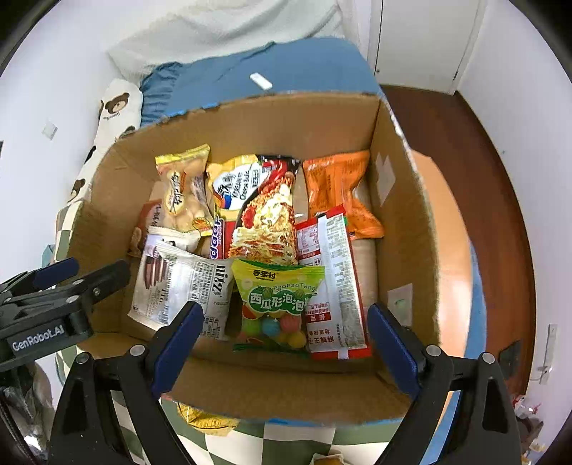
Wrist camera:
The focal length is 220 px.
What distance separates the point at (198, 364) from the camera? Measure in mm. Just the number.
172
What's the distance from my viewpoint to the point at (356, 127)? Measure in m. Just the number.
0.193
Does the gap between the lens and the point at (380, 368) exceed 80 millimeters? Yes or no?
yes
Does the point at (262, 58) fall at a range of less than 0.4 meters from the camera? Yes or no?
no
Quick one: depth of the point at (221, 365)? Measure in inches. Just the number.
7.0
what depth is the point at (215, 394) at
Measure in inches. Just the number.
4.4
